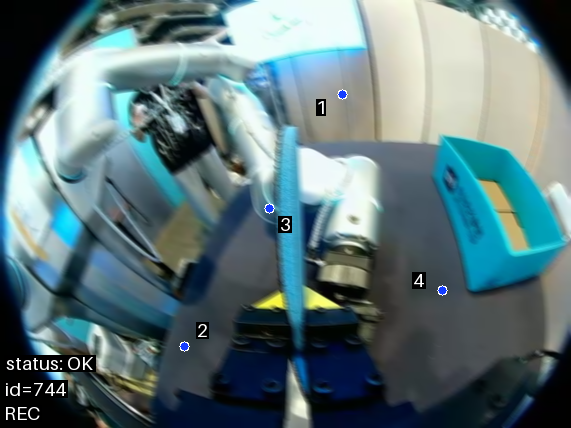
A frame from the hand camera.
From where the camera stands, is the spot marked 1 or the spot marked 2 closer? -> The spot marked 2.
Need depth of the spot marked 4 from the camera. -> 10.2 inches.
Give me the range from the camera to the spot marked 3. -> 14.0 inches.
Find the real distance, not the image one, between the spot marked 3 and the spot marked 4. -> 14.8 inches.
